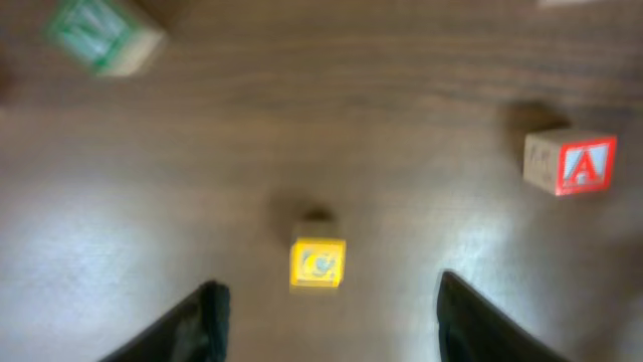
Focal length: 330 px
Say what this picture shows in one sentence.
The picture shows small toy blocks scattered on a brown wooden surface, with the dark fingers of a gripper at the bottom.
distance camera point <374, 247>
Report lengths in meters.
Looks like 0.207 m.
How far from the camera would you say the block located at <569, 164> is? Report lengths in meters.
About 0.166 m.
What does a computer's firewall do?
A firewall monitors network traffic and blocks connections that its rules do not allow.
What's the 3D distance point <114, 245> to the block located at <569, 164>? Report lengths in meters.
Around 0.266 m.
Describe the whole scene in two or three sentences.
A few small toy blocks are spread out on a brown wooden surface, including one with a yellow face, one with a red letter A and a blurry one with a green face. Two dark gripper fingers reach in from the bottom edge, and part of another pale object shows at the top right.
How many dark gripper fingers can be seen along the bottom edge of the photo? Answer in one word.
Two
